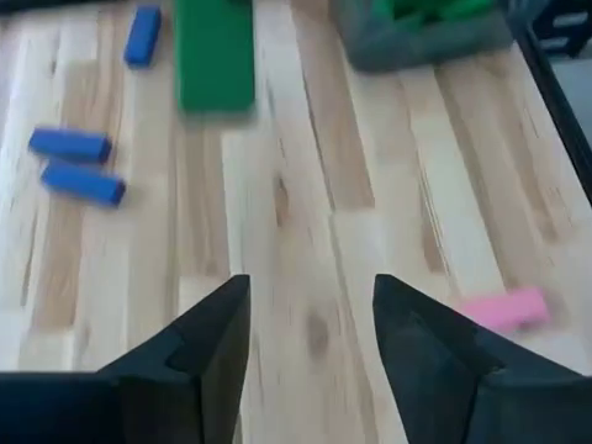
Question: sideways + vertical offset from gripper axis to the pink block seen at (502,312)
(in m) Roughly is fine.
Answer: 0.16 m right, 0.11 m down

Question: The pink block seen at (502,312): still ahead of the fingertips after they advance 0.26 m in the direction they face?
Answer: Nope

